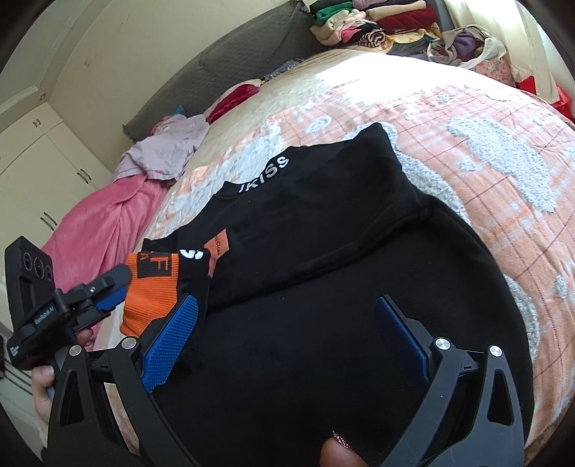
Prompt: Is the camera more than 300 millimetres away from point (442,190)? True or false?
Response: False

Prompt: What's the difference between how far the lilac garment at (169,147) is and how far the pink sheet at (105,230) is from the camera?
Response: ~389 millimetres

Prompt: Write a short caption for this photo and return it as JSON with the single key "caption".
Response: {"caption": "A gripper with blue pads reaches over a black garment with orange at one end, laid out on a bed near piles of clothes."}

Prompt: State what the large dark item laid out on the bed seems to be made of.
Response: Fabric

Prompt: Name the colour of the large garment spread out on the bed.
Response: Black

